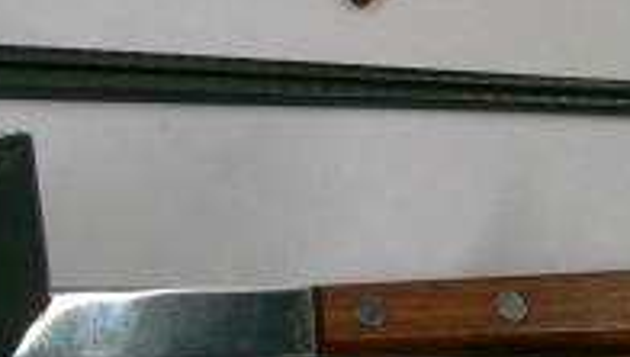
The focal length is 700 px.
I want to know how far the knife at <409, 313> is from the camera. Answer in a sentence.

Seen from the camera, the knife at <409, 313> lies at a depth of 12.9 centimetres.

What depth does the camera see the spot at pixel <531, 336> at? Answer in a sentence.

The z-distance from the camera to the spot at pixel <531, 336> is 12.9 centimetres.

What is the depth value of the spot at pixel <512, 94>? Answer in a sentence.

The distance between the lens and the spot at pixel <512, 94> is 17.2 centimetres.

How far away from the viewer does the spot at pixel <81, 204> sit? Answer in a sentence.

From where the picture was taken, the spot at pixel <81, 204> is about 14.5 centimetres away.

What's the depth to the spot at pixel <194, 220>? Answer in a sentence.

By my estimate, the spot at pixel <194, 220> is 14.6 centimetres from the camera.

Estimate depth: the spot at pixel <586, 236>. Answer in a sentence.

In this image, the depth of the spot at pixel <586, 236> is roughly 15.5 centimetres.

